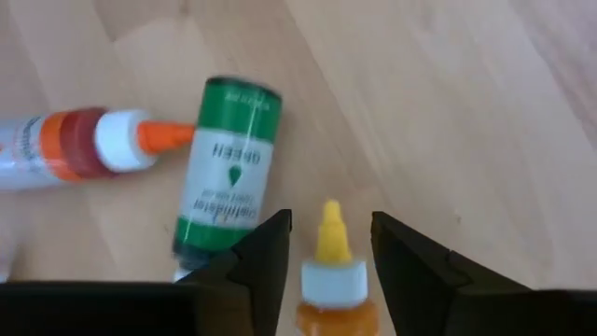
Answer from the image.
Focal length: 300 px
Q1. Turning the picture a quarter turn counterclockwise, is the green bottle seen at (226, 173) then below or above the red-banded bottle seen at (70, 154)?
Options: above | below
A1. above

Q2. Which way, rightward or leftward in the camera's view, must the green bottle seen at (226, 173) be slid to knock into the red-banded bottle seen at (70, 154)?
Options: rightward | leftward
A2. leftward

